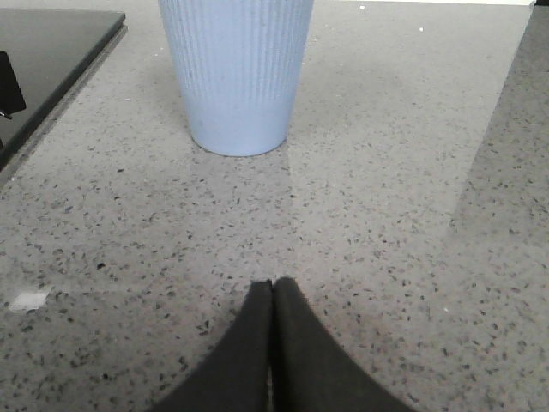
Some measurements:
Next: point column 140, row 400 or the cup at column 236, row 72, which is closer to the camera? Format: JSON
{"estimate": "point column 140, row 400"}
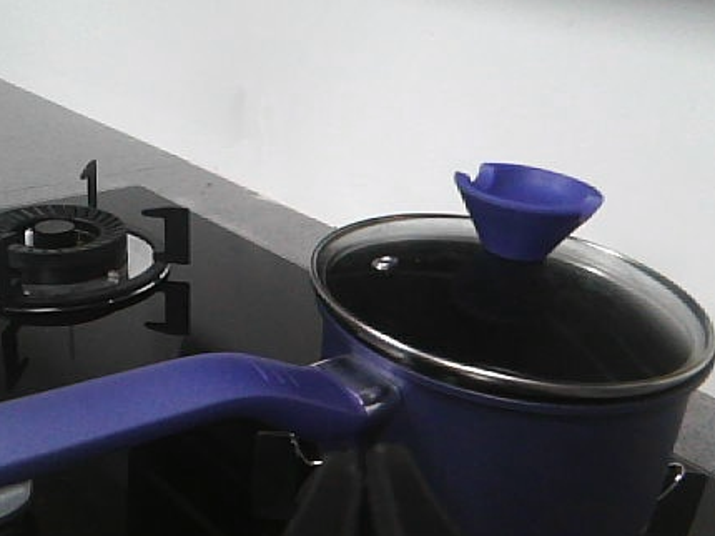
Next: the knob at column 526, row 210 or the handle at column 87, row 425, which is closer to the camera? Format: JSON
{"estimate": "handle"}
